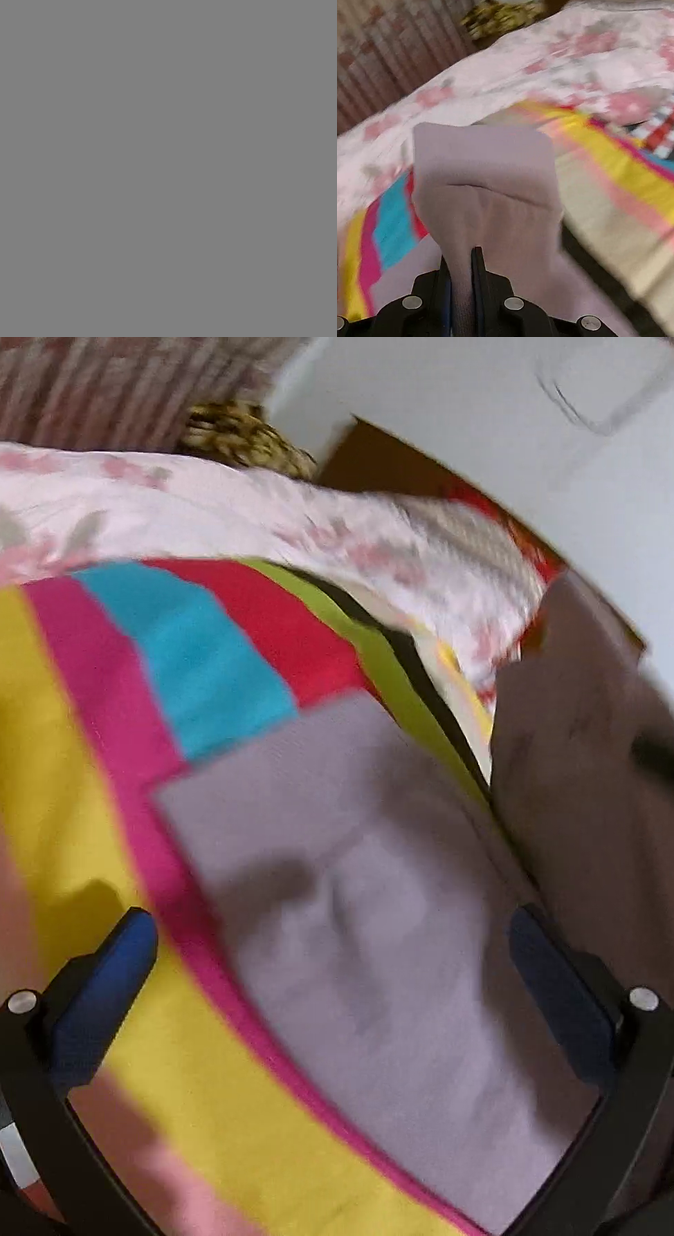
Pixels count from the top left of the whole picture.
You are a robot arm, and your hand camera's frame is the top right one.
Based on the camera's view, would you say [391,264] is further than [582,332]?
Yes

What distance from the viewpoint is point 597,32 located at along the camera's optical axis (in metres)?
0.864

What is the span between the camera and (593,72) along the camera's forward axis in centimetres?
65.6

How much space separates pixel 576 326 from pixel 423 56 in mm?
1836

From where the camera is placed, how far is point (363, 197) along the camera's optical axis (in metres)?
0.513

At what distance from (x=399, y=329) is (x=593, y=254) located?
7.56 inches

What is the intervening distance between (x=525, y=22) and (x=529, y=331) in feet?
5.788

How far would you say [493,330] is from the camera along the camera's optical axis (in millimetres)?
65

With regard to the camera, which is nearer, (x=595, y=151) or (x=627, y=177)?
(x=627, y=177)

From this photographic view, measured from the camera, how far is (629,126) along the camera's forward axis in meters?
0.571

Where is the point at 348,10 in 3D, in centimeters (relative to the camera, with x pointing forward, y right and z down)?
(112.3, -92.7, -107.2)

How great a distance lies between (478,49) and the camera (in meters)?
1.757

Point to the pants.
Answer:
(486,185)

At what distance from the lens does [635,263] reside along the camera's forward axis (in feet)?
0.628

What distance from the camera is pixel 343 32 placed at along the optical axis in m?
1.165

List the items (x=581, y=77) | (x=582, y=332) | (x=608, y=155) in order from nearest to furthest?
(x=582, y=332)
(x=608, y=155)
(x=581, y=77)

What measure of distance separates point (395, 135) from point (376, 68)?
1161 mm

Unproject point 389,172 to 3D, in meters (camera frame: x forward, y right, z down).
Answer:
(0.543, -0.271, 0.005)
